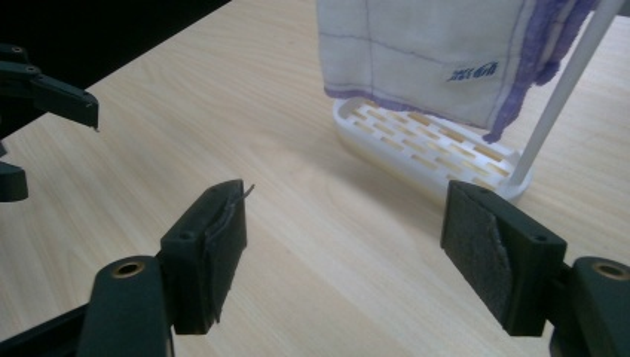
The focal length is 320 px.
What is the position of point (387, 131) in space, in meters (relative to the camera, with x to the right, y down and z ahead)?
(0.062, -0.040, 0.277)

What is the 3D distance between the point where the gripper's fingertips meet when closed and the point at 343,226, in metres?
0.14

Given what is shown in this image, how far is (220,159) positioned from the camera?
1.017 feet

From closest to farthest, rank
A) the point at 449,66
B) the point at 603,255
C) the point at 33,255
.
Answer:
the point at 449,66 < the point at 603,255 < the point at 33,255

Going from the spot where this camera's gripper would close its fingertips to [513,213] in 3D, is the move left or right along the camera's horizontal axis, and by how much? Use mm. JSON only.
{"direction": "right", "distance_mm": 39}

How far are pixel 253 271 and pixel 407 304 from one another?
10.9 centimetres

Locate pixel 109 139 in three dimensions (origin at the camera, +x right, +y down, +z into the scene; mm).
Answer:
(-230, -44, 360)

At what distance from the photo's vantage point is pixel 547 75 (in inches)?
6.44

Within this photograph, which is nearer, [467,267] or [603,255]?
[467,267]

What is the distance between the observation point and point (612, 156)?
0.24 metres

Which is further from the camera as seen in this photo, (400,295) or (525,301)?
(400,295)

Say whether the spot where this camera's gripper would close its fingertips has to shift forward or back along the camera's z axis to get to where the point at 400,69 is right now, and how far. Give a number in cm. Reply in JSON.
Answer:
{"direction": "forward", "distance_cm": 7.9}

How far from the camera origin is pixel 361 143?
0.27 metres

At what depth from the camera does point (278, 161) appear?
29.5 centimetres

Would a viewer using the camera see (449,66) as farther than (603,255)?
No

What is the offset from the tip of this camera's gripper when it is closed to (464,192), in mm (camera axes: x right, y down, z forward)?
(32, -3, -24)

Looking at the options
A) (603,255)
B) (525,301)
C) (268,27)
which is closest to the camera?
(525,301)

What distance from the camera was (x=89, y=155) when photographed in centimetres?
35.0

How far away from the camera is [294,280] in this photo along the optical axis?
0.23 metres

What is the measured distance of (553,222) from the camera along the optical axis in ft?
0.71

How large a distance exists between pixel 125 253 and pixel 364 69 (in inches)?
9.34

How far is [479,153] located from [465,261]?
0.18 meters

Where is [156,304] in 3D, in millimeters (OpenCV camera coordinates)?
(-27, 22, 55)

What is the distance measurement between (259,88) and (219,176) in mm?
125

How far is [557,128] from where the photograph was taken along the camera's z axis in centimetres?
26.3

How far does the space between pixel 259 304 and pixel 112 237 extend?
0.15 m

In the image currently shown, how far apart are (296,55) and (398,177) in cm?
22.1
